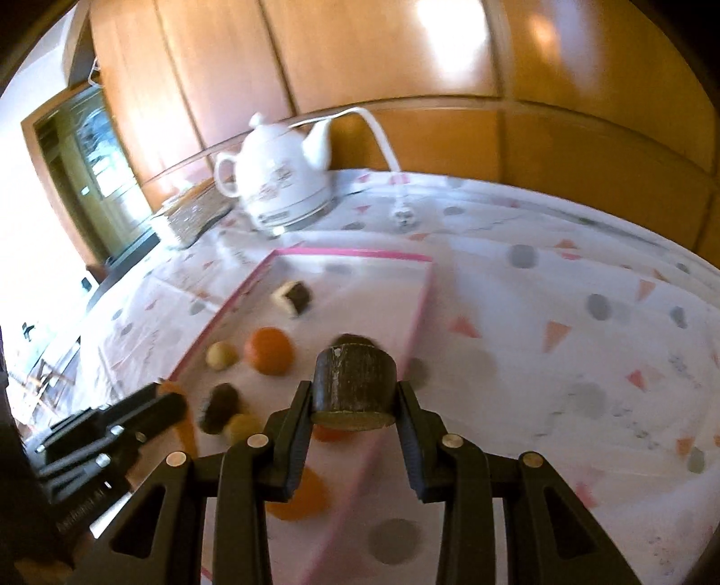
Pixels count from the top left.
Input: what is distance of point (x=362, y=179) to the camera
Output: 0.430 m.
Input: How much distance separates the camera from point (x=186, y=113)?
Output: 0.530 m.
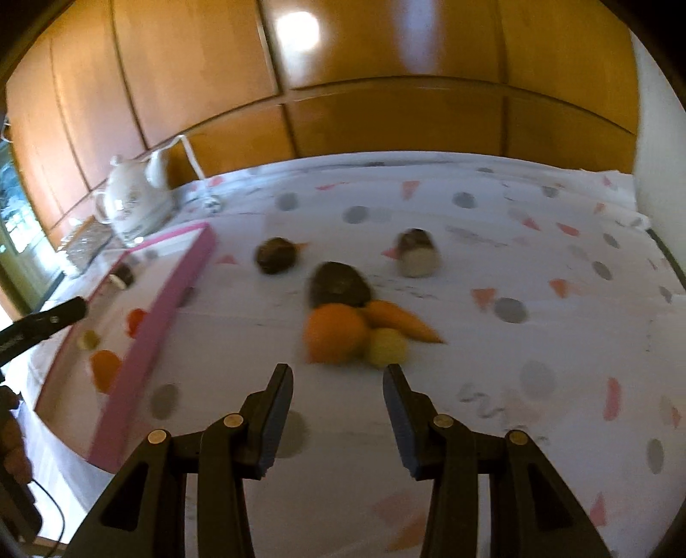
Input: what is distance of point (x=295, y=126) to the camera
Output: 0.403 m.
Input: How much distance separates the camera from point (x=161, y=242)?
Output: 0.317 m.
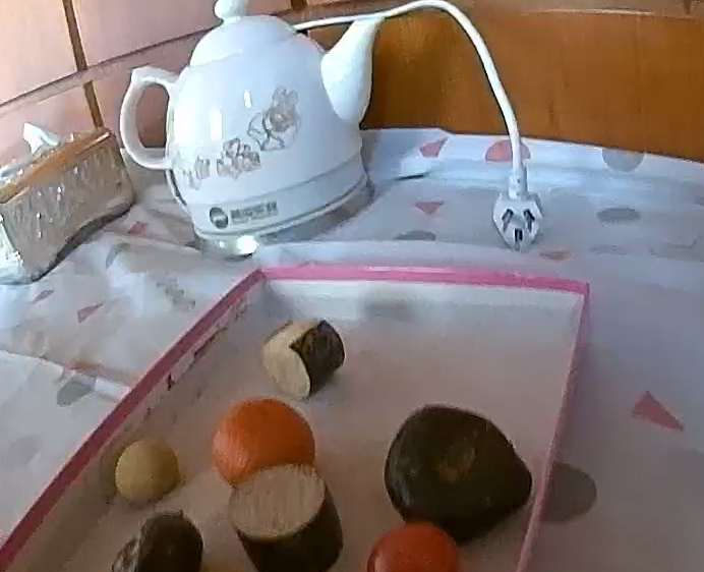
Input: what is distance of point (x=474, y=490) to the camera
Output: 0.189 m.
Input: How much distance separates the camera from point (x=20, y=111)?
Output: 0.908 m.
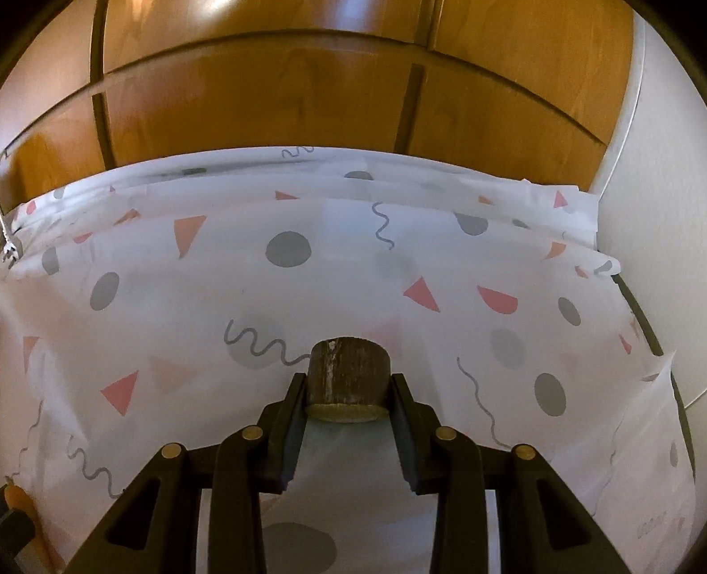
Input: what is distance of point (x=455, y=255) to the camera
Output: 0.195 m.
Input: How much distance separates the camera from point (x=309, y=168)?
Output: 0.265 m.
